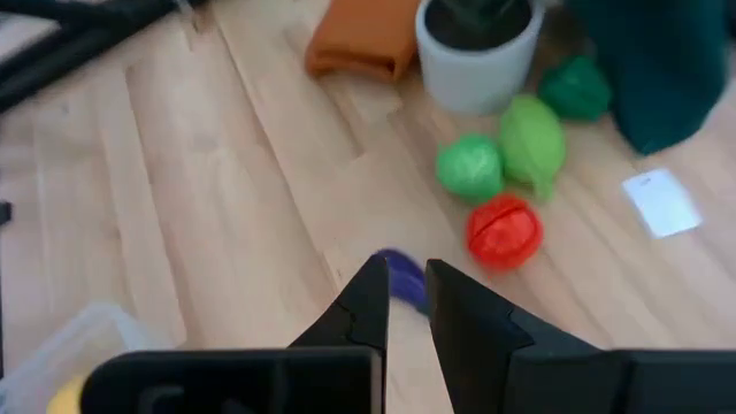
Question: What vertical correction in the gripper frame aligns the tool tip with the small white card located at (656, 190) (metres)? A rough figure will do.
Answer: down 0.03 metres

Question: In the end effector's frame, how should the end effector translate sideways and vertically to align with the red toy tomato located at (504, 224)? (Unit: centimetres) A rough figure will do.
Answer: right 8 centimetres / down 4 centimetres

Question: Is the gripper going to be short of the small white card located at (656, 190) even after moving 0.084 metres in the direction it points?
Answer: yes

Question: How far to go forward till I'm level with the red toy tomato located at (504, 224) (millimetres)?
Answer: roughly 138 millimetres

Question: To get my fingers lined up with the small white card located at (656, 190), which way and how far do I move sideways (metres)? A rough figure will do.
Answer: right 0.21 metres

